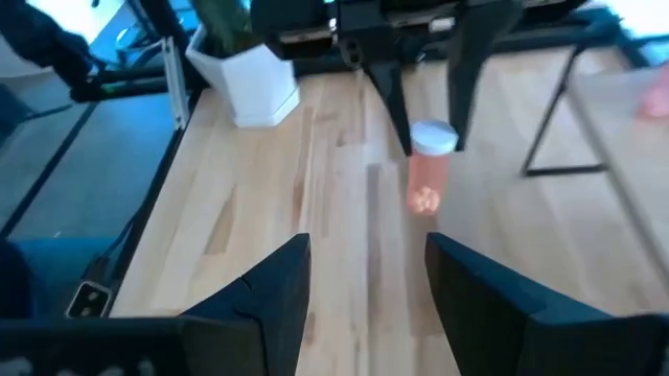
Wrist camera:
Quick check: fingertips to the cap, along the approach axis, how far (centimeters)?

9.6 cm

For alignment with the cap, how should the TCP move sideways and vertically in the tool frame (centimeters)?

Right: 4.1 cm, up: 1.5 cm

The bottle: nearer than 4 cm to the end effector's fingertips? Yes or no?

No

